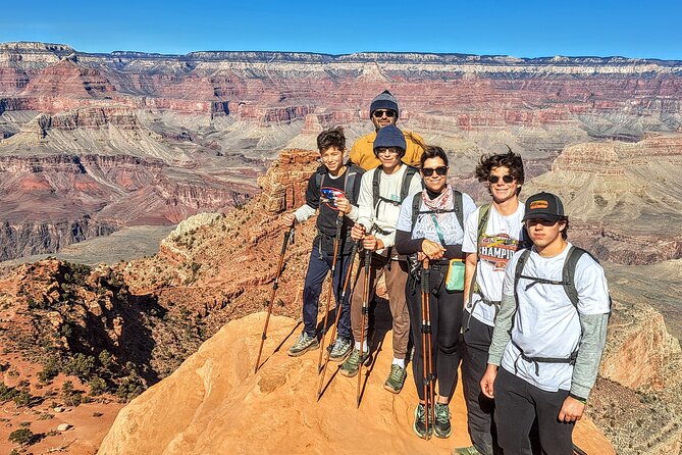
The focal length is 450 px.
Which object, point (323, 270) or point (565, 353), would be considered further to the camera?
point (323, 270)

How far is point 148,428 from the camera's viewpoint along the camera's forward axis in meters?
7.89

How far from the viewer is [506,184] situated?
5141 mm

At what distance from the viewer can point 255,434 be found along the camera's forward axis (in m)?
5.60

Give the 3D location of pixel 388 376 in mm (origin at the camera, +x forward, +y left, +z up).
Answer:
(6738, -720, -2243)

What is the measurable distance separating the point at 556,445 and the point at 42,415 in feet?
43.8

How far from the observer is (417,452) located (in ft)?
18.2

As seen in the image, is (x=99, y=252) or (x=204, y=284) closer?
(x=204, y=284)

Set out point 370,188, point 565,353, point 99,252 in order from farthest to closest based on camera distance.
point 99,252 → point 370,188 → point 565,353

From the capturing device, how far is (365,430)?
5.80 meters

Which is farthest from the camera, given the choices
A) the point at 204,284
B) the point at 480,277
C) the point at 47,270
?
the point at 204,284

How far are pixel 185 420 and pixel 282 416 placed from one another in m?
2.74

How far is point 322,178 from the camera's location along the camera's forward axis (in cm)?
717

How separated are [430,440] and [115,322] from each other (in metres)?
18.0

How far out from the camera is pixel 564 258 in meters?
4.10

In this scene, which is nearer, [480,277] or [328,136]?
[480,277]

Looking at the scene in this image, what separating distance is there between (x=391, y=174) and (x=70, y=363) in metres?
14.2

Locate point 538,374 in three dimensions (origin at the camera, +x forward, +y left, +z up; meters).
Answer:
(4.27, -1.88, -1.40)

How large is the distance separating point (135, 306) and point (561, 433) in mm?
22929

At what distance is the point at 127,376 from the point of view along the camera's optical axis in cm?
1691

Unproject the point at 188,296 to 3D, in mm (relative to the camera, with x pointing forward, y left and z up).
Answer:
(25562, 8714, -3921)

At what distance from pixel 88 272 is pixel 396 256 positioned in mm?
22212

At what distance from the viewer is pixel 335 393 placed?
20.9 feet
